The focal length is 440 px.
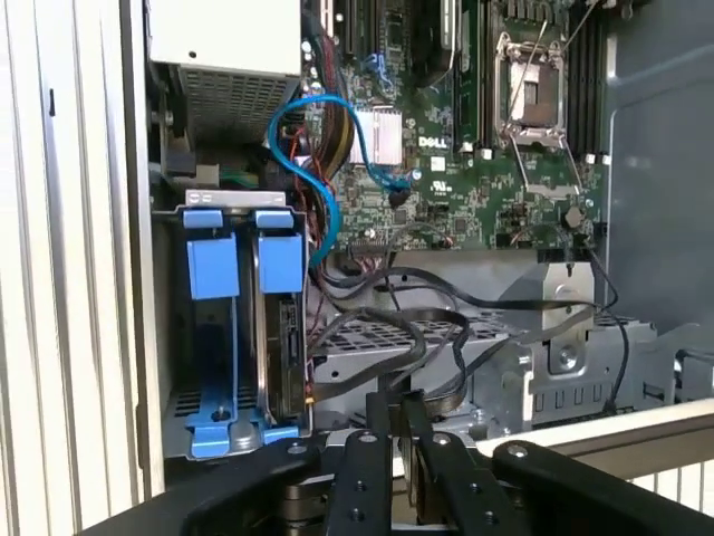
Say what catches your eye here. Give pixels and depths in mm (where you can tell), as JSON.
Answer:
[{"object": "disk", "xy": [285, 347], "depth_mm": 216}, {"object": "motherboard", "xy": [469, 180], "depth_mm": 390}, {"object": "blue cable", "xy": [272, 133]}]

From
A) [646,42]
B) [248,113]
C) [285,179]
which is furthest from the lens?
[646,42]

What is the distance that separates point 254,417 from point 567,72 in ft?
1.347

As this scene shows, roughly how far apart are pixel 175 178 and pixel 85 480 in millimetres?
256

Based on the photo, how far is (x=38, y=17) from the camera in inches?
11.81

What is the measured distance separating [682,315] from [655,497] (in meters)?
0.378

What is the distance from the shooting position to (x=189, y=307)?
1.088 ft

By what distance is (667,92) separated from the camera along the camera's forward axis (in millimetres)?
388

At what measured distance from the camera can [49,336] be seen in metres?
0.314

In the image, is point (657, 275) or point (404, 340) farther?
point (657, 275)

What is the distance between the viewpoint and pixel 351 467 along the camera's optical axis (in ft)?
0.330

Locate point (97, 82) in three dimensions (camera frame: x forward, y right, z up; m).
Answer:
(0.316, -0.187, 0.139)

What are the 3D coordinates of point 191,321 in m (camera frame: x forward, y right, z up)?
(0.333, -0.125, -0.036)

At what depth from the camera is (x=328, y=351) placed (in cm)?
28.6

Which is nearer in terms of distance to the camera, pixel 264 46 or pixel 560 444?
pixel 264 46

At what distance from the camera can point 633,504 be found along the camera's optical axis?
8.4 cm

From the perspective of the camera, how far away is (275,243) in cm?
20.5

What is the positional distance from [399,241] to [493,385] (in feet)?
0.464
